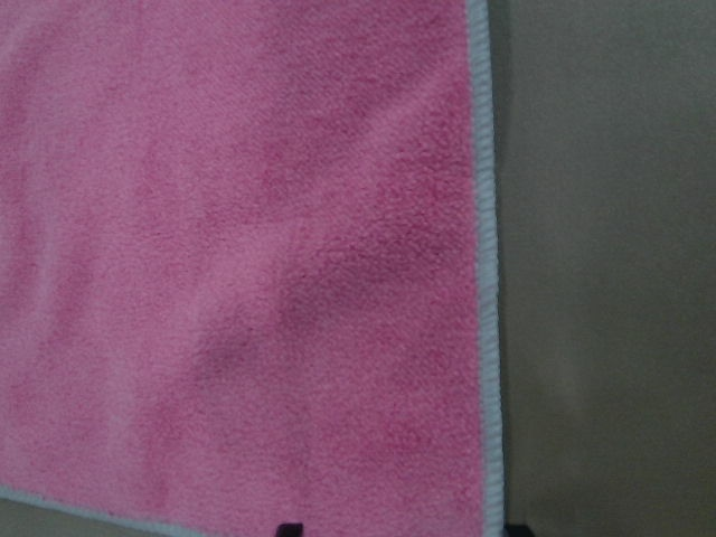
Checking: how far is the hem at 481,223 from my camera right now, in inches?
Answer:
Close to 6.0 in.
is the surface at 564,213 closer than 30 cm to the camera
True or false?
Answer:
True
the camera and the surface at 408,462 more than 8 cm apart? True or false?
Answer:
True
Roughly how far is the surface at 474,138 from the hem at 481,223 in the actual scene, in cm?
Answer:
The distance is about 2.5 cm.
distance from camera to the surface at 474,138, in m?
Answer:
Close to 0.153 m.
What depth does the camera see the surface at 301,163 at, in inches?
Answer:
I'd estimate 6.9 in.
